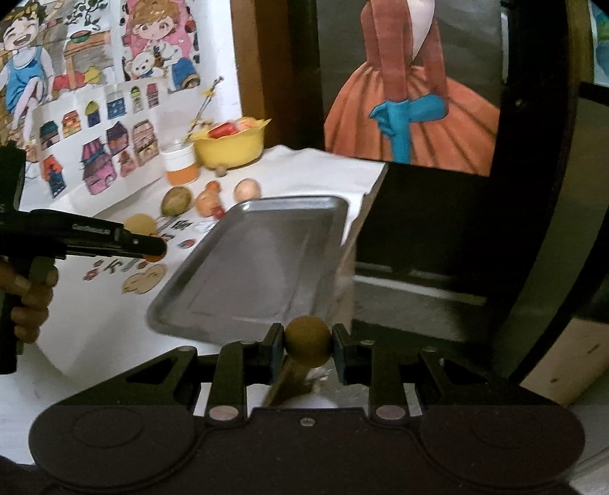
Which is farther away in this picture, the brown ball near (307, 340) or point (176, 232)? point (176, 232)
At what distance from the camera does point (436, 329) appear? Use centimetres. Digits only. 100.4
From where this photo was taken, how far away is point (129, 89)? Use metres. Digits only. 0.450
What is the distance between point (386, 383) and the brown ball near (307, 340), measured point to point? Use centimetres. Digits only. 6.1
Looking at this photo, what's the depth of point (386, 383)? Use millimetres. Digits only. 69
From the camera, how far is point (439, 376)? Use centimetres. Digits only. 6.8
